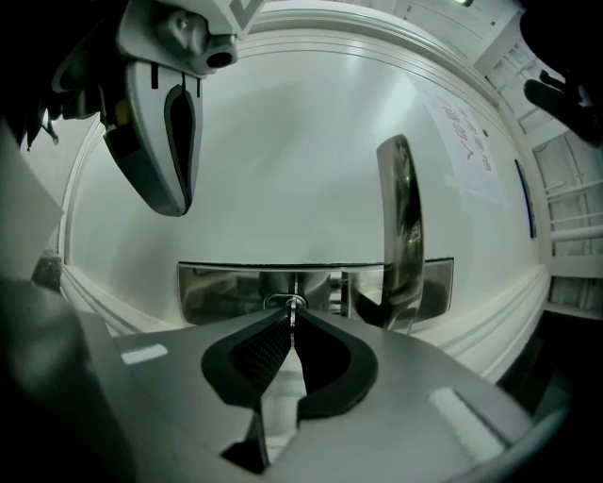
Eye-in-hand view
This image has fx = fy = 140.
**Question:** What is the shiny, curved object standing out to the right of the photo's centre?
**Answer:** It is a door handle.

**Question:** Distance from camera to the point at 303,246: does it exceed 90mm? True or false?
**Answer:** True

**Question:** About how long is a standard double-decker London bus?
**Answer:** About 11 metres

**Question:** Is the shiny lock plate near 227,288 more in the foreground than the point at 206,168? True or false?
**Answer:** True

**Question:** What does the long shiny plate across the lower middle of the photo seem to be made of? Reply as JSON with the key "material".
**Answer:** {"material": "metal"}

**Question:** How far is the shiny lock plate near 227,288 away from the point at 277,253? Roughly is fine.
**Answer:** 62mm

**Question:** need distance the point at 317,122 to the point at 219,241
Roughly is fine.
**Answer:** 185mm

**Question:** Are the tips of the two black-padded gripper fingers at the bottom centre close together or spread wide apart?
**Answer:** The tips of the fingers are close together.

